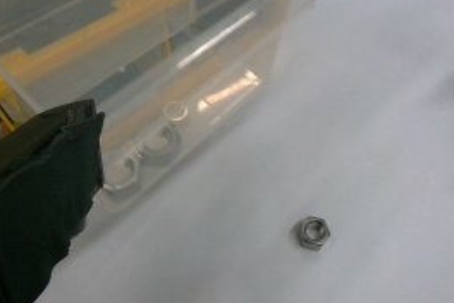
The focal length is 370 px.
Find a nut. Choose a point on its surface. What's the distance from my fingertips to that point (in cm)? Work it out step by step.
Where the fingertips would meet: at (283, 123), depth ≈ 11.2 cm
Nut: at (313, 233), depth ≈ 27.6 cm
Forward = object depth − fingertip depth = 27.6 − 11.2 = 16.4 cm
Right of the fingertips ≈ 3.9 cm
Down from the fingertips ≈ 9.1 cm
Straight-line distance = √(forward² + right² + down²) = √(16.4² + 3.9² + 9.1²) = 19.2 cm
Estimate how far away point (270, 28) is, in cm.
15.0
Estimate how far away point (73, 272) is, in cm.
25.0
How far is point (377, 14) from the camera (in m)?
0.441
